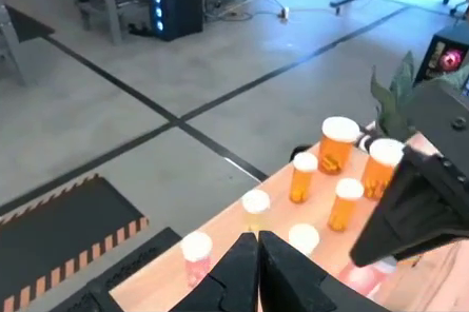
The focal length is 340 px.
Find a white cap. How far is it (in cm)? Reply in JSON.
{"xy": [339, 127], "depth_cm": 43.5}
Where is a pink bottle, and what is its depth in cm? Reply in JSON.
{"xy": [363, 278], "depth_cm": 22.7}
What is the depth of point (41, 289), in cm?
142.6
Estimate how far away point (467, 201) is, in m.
0.164
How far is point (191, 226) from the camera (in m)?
1.688
